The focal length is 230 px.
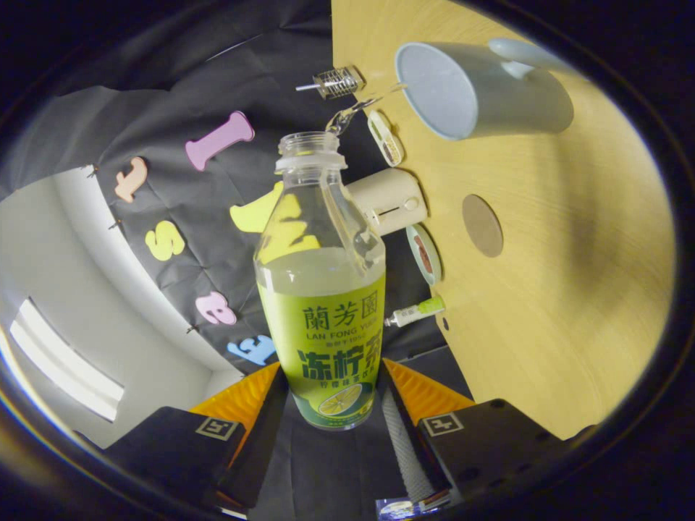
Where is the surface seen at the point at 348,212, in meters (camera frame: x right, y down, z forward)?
(0.001, -0.023, 0.094)

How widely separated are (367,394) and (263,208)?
2.677 ft

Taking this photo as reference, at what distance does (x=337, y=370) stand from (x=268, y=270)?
0.059 metres

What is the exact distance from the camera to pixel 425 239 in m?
0.566

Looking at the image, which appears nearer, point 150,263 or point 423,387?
point 423,387

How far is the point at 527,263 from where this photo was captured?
21.8 centimetres

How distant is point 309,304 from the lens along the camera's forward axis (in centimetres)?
8.4

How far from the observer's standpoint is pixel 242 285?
0.985 m

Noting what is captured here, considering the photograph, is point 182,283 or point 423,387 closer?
point 423,387

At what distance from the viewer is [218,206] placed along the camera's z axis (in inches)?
31.44

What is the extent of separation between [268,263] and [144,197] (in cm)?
123.2

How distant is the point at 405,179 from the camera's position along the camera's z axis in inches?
17.85

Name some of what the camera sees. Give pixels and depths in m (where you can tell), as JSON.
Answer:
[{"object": "wooden table", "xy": [558, 326]}, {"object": "wire strainer", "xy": [336, 82]}, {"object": "small round dish", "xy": [425, 255]}, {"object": "clear plastic bottle", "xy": [321, 289]}, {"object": "round brown coaster", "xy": [482, 224], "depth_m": 0.314}, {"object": "cream box-shaped appliance", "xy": [387, 200], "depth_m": 0.461}]

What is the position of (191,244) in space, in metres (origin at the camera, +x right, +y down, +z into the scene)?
(-0.706, -0.090, 0.887)

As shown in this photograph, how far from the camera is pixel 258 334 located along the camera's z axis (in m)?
1.144

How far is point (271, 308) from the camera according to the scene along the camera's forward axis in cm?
9.2

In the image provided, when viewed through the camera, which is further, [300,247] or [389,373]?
[389,373]

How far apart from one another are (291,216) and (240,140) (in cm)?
82.1
